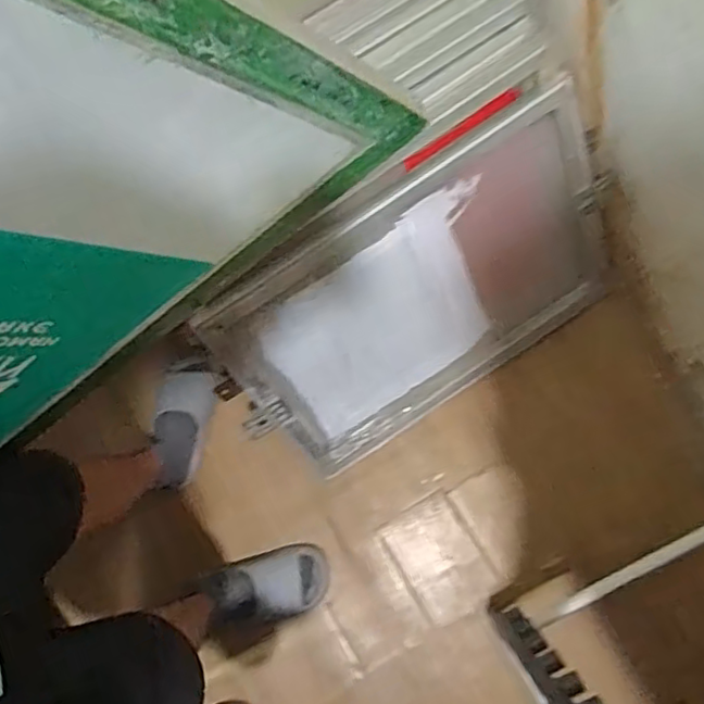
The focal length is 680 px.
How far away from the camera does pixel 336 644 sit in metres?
1.29

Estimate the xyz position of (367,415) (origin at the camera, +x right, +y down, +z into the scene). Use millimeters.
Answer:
(30, 119, 1283)

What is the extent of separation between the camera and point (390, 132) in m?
0.51

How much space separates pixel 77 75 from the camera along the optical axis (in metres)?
0.76

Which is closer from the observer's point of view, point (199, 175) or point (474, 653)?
point (199, 175)

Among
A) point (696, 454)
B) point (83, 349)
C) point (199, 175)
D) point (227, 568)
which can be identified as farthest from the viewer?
point (227, 568)

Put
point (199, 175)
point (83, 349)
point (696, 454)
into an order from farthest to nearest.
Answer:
point (696, 454) > point (199, 175) > point (83, 349)

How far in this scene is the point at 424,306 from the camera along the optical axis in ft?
3.92

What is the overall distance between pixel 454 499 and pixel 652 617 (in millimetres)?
398

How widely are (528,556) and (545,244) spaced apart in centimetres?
56.7

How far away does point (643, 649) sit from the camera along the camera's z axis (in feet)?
3.99

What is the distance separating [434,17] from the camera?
97.5 cm

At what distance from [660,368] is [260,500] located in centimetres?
80.7

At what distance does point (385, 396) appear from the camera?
50.23 inches

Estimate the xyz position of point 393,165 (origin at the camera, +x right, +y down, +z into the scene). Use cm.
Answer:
(6.1, -27.4, 100.6)

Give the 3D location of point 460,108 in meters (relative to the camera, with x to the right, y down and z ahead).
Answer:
(0.158, -0.357, 1.001)

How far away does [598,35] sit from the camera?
100.0 centimetres

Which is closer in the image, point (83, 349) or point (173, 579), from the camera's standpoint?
point (83, 349)

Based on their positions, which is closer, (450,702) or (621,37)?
(621,37)

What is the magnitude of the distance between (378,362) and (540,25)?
0.59 metres

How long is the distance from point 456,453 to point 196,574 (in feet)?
1.78

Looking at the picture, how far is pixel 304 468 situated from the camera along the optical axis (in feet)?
4.30

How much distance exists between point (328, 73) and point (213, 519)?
104.5 cm
